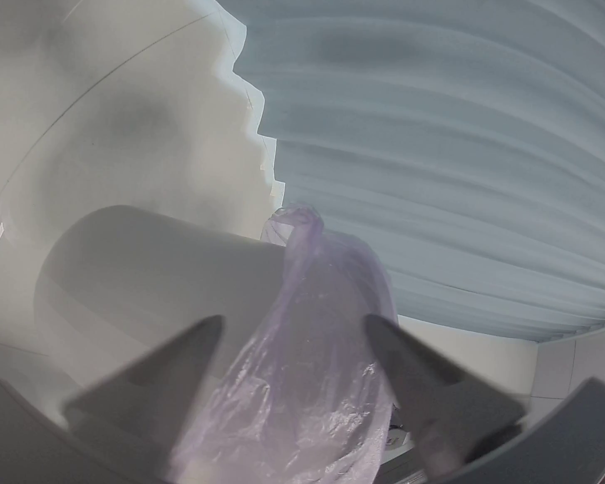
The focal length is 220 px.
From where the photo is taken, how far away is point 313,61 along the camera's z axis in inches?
13.56

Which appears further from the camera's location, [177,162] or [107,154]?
[177,162]

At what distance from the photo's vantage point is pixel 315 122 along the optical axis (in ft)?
1.740

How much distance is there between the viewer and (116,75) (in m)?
0.207

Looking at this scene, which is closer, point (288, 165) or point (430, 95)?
point (430, 95)

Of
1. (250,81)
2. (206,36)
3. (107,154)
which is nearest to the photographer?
(107,154)

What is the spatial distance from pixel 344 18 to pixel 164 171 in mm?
499

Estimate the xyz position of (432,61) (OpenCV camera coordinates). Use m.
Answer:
(0.255, -0.327, 0.284)

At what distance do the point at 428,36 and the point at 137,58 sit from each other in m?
0.542

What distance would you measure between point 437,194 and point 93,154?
0.853 metres

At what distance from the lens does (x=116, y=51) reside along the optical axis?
18.3 cm

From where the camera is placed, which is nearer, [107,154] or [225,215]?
[107,154]

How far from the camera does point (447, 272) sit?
92.9 centimetres

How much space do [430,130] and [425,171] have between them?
0.508ft

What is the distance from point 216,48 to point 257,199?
1.702ft

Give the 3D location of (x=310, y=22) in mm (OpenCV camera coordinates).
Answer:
(25, -459, 316)

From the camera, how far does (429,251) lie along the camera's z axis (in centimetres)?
84.5

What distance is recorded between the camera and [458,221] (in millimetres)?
663

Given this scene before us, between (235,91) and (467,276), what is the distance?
1200 millimetres

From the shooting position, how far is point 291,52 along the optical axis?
0.354 meters

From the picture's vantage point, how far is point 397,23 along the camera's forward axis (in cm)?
27.0

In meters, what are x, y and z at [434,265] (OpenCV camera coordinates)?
(0.604, 0.120, 0.915)

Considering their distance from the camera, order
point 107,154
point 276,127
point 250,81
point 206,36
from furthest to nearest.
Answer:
point 276,127 > point 250,81 > point 206,36 > point 107,154
